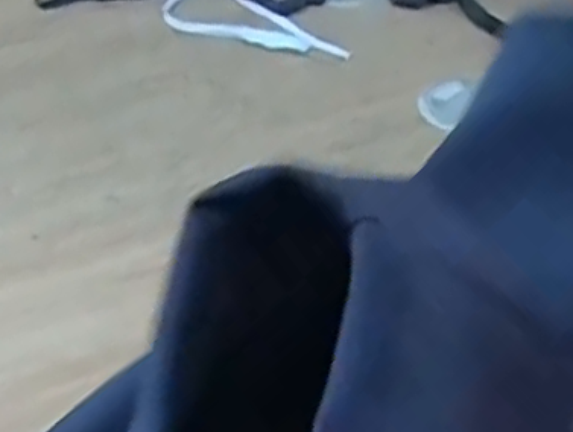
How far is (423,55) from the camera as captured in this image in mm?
727

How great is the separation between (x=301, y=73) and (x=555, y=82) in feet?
1.228

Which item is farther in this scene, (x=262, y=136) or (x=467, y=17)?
(x=467, y=17)

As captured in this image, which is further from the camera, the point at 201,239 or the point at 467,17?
the point at 467,17

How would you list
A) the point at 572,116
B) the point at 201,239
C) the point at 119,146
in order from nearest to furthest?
the point at 201,239
the point at 572,116
the point at 119,146

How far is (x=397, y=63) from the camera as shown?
727mm

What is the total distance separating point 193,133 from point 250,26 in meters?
0.152

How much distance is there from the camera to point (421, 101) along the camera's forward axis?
693 millimetres

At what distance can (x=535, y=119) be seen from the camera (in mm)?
346

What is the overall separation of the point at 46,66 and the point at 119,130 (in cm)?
10.6

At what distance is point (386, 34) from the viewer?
29.81 inches

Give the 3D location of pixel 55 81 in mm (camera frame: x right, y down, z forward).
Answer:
(-183, -106, 713)

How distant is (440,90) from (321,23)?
0.135 m

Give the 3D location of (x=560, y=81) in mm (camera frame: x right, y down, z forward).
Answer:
(105, -52, 356)

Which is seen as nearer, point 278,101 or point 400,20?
point 278,101

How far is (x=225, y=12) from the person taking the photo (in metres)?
0.783

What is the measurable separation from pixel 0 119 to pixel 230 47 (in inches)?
7.57

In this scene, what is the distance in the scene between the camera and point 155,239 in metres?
0.575

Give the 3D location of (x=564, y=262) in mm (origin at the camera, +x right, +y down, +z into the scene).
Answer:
(94, 16, 311)

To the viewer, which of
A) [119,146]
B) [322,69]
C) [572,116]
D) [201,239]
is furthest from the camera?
[322,69]

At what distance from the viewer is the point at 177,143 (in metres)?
0.650

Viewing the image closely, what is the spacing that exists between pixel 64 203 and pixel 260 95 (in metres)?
0.178

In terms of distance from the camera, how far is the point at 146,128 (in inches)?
26.31
